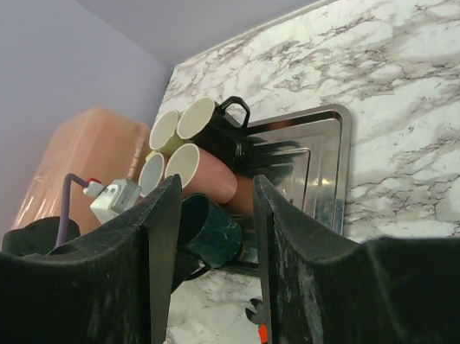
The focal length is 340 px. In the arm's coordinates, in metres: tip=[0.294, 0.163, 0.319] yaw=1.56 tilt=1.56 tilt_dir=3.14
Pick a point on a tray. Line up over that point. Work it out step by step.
Tray: at (300, 151)
Spot straight below the gripper: (433, 306)
Gap right in the image ≈ -0.108 m
Gap up in the image ≈ 0.237 m
Image right, in the arm's axes = (cos(yaw), sin(yaw)) = (cos(1.56), sin(1.56)) = (0.011, 1.000)
Image up, in the arm's axes = (-sin(yaw), cos(yaw)) = (-1.000, 0.011)
Move = gap right × image right + gap up × image up = -0.108 × (0.011, 1.000) + 0.237 × (-1.000, 0.011) = (-0.238, -0.105) m
New position = tip + move = (0.294, 0.163) + (-0.238, -0.105) = (0.056, 0.058) m
Distance to move = √((-0.238)² + (-0.105)²) = 0.260 m
Lined up before the move (within 0.02 m)? 0.260 ≥ 0.02, so no
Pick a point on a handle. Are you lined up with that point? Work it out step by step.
Handle: at (235, 99)
Spot straight below the gripper: (433, 306)
Gap right in the image ≈ -0.152 m
Gap up in the image ≈ 0.308 m
Image right, in the arm's axes = (cos(yaw), sin(yaw)) = (cos(1.56), sin(1.56)) = (0.011, 1.000)
Image up, in the arm's axes = (-sin(yaw), cos(yaw)) = (-1.000, 0.011)
Move = gap right × image right + gap up × image up = -0.152 × (0.011, 1.000) + 0.308 × (-1.000, 0.011) = (-0.310, -0.149) m
New position = tip + move = (0.294, 0.163) + (-0.310, -0.149) = (-0.016, 0.014) m
Distance to move = √((-0.310)² + (-0.149)²) = 0.344 m
Lined up (within 0.02 m)? 0.344 ≥ 0.02, so no
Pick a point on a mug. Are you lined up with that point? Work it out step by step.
Mug: at (205, 124)
Spot straight below the gripper: (433, 306)
Gap right in the image ≈ -0.195 m
Gap up in the image ≈ 0.269 m
Image right, in the arm's axes = (cos(yaw), sin(yaw)) = (cos(1.56), sin(1.56)) = (0.011, 1.000)
Image up, in the arm's axes = (-sin(yaw), cos(yaw)) = (-1.000, 0.011)
Move = gap right × image right + gap up × image up = -0.195 × (0.011, 1.000) + 0.269 × (-1.000, 0.011) = (-0.271, -0.192) m
New position = tip + move = (0.294, 0.163) + (-0.271, -0.192) = (0.023, -0.029) m
Distance to move = √((-0.271)² + (-0.192)²) = 0.332 m
Lined up (within 0.02 m)? 0.332 ≥ 0.02, so no
